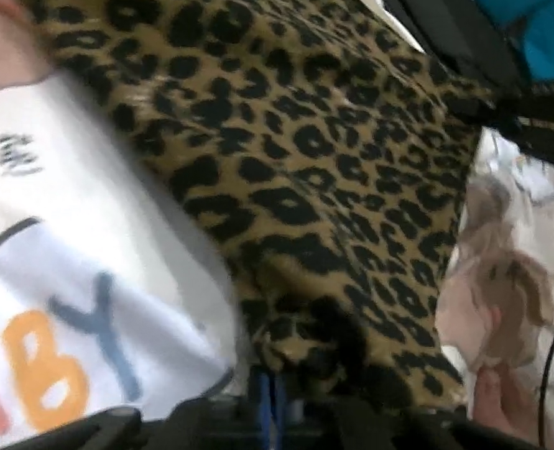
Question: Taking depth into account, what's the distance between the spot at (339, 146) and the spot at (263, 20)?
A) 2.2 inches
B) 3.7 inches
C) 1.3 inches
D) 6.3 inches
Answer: B)

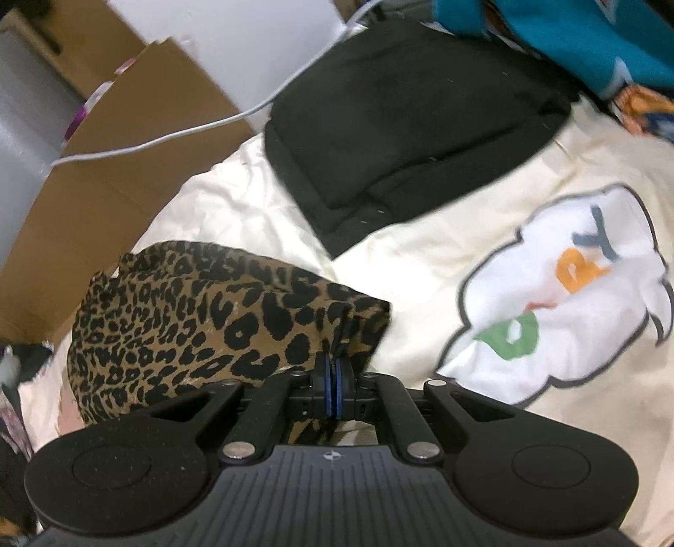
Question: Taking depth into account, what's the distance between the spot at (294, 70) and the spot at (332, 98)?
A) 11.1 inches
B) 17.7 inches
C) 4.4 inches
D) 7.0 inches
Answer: D)

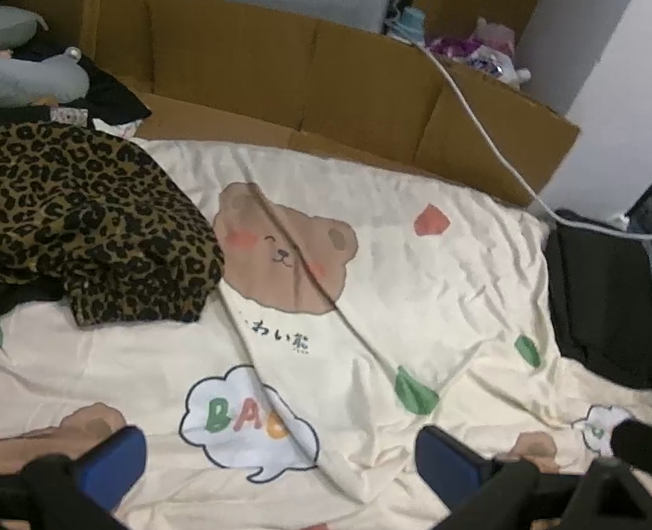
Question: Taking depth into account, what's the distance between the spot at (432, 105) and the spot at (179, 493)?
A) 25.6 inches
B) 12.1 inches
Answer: A)

